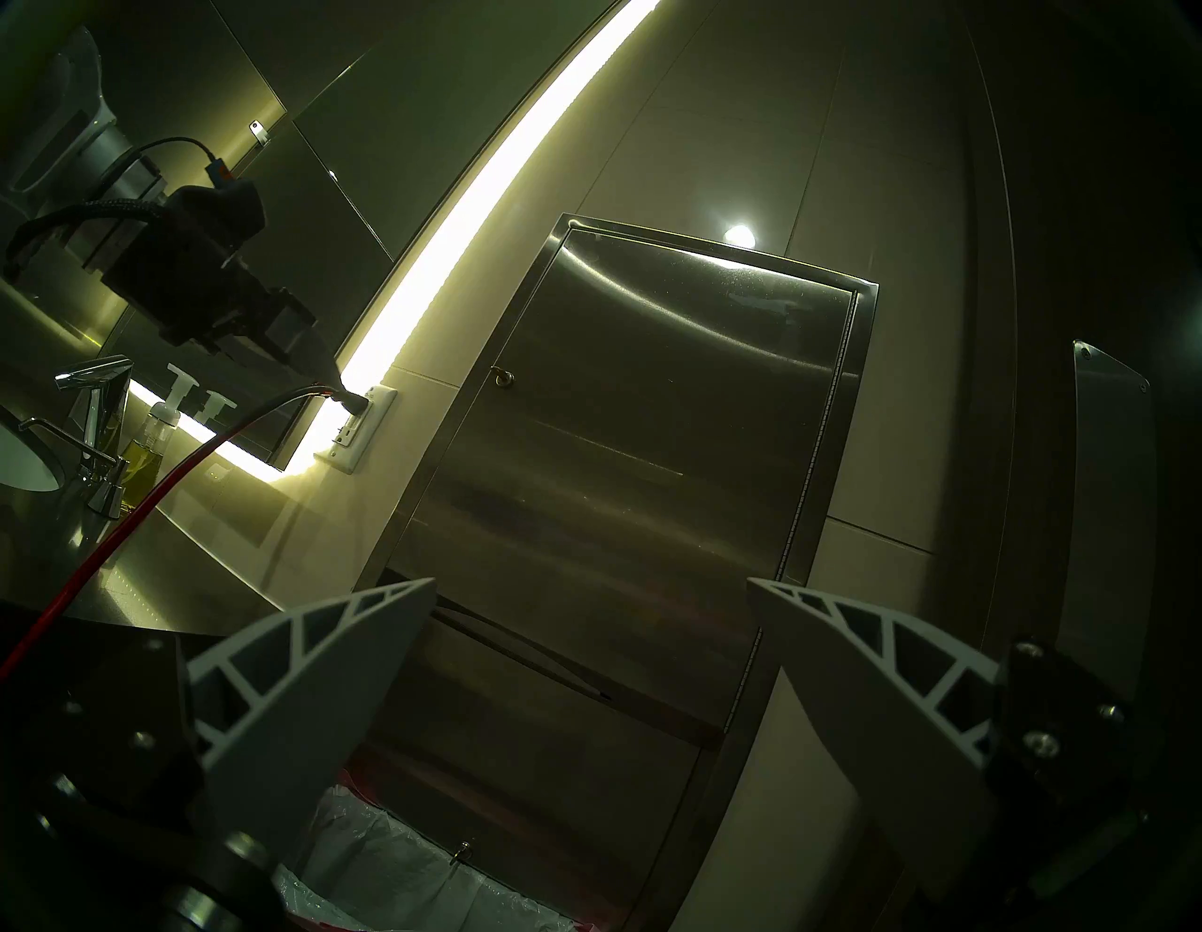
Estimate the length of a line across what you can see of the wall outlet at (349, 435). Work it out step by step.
Real span ≈ 11.9 cm
Edges: (332, 466), (379, 385)
Apparent span = √((379 − 332)² + (466 − 385)²) = 94 px
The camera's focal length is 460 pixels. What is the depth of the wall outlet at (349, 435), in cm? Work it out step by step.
Depth = focal length × real span ÷ apparent span = 460 × 11.9 ÷ 94 = 58.2 cm
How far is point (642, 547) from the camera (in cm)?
46.1
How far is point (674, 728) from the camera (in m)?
0.40
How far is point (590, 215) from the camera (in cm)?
63.6
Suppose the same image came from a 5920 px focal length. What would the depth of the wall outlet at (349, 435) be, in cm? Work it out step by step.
Depth = focal length × real span ÷ apparent span = 5920 × 11.9 ÷ 94 = 749.4 cm
